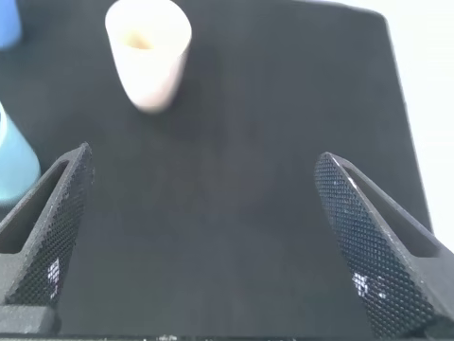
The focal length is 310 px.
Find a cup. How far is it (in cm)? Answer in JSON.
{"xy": [148, 24], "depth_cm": 32.4}
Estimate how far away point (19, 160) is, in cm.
28.2
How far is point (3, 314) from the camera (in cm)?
6.3
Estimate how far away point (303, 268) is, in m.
0.312
